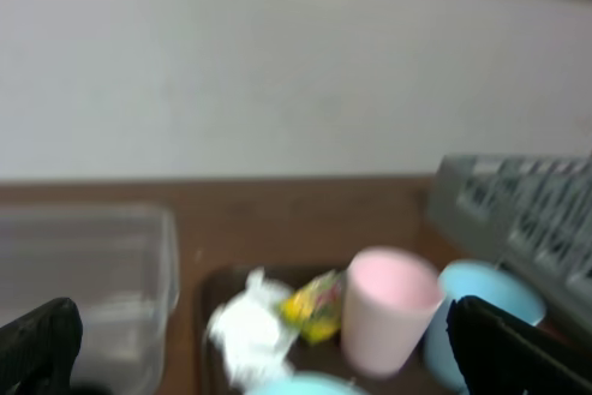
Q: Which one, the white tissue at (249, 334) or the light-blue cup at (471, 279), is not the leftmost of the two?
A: The light-blue cup.
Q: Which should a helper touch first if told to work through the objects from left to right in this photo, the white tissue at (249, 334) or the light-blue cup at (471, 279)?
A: The white tissue.
